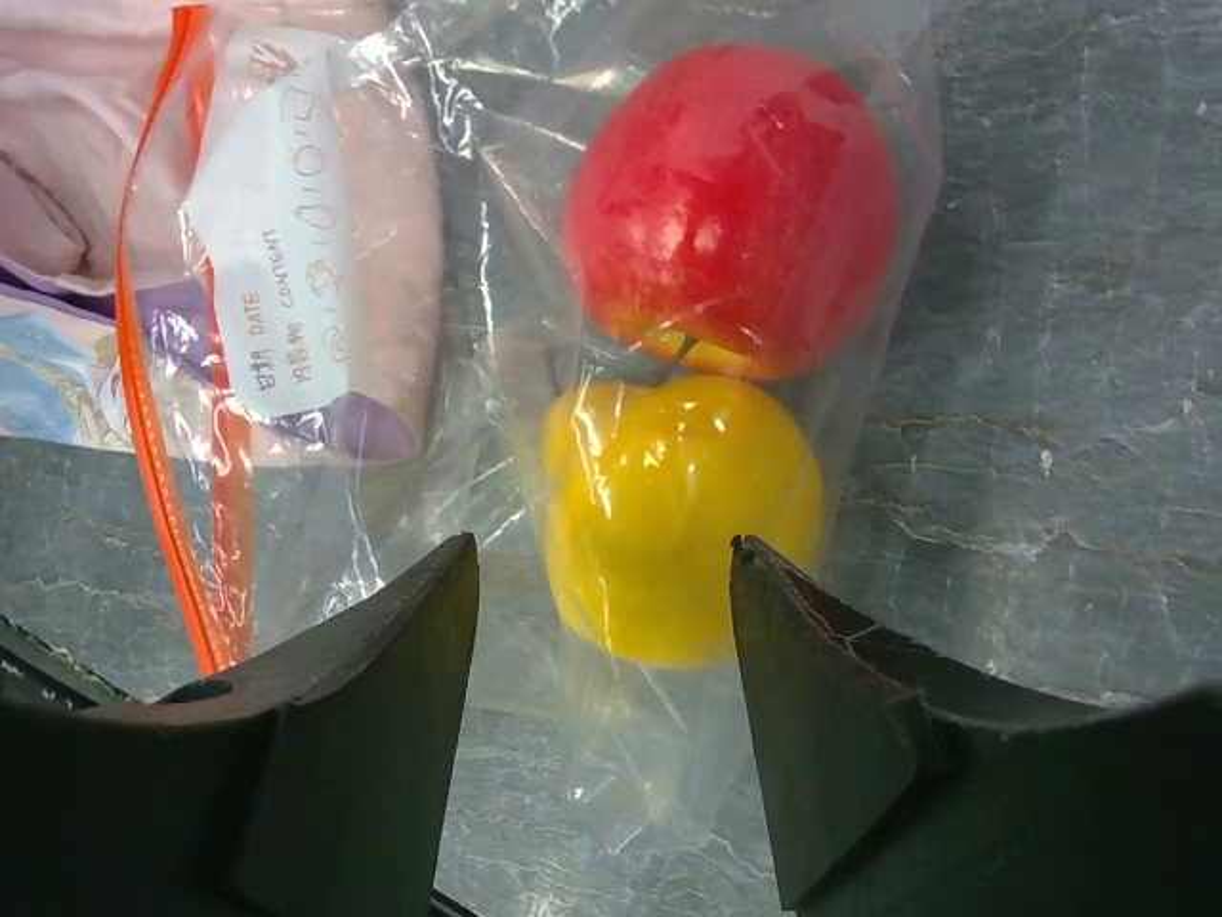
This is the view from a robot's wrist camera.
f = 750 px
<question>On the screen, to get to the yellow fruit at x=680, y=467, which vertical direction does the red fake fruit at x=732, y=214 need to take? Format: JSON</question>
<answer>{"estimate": "down"}</answer>
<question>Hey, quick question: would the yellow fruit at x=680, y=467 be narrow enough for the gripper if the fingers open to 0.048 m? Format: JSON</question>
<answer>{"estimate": false}</answer>
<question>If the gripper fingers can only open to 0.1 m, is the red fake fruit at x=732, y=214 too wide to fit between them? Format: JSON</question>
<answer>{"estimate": false}</answer>
